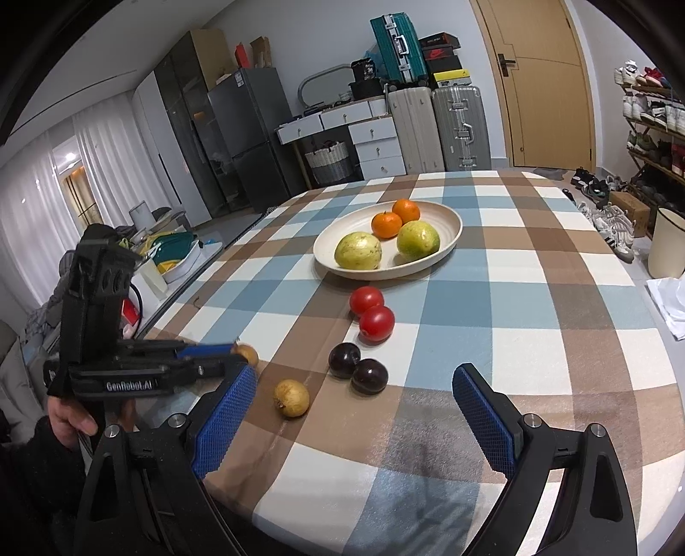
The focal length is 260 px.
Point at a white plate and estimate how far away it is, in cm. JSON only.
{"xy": [441, 217], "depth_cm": 35.2}
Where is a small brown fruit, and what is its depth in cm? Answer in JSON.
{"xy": [291, 394], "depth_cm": 17.6}
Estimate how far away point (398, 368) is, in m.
0.201
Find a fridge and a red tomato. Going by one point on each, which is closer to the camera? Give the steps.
Fridge: pixel (251, 107), depth ≈ 169.0 cm
Red tomato: pixel (376, 323), depth ≈ 21.3 cm
Depths: 21.3 < 169.0
Closer: red tomato
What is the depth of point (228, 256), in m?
0.498
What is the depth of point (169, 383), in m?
0.136
